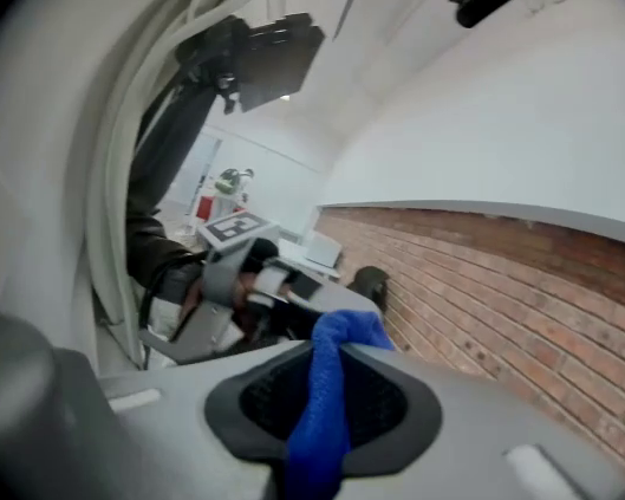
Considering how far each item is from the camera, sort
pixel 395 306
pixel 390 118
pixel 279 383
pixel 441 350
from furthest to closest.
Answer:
pixel 390 118, pixel 395 306, pixel 441 350, pixel 279 383

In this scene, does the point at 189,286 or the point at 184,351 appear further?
the point at 189,286

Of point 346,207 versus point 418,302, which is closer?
point 418,302

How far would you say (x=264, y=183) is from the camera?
323.6 centimetres

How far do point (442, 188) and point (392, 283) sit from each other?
546mm

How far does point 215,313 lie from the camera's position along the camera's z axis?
0.387 feet

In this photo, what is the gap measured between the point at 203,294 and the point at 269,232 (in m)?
0.077

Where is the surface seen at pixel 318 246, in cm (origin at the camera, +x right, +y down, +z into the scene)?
(5.5, -3.3, 167.1)

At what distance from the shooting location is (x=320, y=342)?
9.7 cm

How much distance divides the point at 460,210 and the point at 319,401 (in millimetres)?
846

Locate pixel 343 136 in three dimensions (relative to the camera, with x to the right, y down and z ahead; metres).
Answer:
(0.576, -2.259, 3.188)

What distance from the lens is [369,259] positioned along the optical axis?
1.240 metres

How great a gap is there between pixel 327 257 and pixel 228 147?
303.2 centimetres

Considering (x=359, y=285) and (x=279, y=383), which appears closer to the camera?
(x=279, y=383)

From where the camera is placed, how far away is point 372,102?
1.993 m

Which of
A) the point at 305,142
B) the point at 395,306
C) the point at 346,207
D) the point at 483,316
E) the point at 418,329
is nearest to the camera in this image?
the point at 483,316

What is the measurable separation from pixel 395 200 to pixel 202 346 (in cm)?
109.4

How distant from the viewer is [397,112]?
4.549ft

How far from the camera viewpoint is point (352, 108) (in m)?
2.318

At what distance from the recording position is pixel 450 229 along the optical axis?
0.676 metres

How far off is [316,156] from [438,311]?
11.080 feet

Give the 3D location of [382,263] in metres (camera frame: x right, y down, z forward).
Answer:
(0.442, 0.082, 1.081)

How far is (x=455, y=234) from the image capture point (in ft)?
2.109
